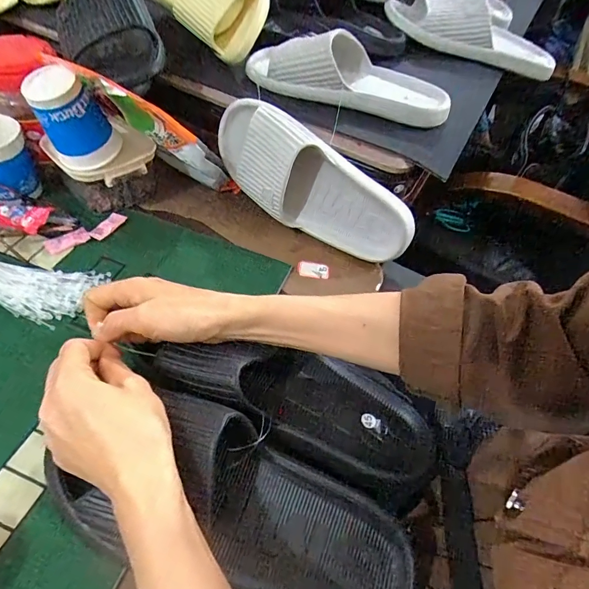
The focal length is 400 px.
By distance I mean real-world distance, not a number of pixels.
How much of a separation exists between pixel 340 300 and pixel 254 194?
0.730 feet

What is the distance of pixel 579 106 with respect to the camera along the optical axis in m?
1.081

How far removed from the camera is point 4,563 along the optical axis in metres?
0.269

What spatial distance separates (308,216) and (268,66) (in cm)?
19.4

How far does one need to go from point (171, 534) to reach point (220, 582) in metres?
0.038

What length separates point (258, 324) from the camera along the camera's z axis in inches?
12.52

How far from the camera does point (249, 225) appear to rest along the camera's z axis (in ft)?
1.653

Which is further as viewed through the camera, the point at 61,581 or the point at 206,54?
the point at 206,54

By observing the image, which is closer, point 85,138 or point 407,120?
point 85,138

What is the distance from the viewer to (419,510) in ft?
1.008

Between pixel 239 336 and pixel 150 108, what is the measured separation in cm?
25.7

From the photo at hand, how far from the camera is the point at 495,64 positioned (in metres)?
0.620

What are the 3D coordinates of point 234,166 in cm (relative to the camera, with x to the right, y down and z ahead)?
(-7.4, -15.9, 49.3)

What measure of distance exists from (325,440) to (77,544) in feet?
0.632

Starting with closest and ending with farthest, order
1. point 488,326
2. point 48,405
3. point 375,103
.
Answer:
point 48,405, point 488,326, point 375,103

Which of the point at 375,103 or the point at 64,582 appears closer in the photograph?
the point at 64,582

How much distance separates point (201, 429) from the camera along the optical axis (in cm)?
29.9

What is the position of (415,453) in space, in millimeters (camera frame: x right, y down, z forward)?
(100, 130, 326)

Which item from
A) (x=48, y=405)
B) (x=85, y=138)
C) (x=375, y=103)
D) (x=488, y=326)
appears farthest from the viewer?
(x=375, y=103)

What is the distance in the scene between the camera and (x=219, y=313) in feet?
1.020

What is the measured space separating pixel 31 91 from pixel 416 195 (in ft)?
1.367

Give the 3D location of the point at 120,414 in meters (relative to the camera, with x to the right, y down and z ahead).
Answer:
(-0.112, 0.077, 0.254)

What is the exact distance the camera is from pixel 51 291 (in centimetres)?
38.1
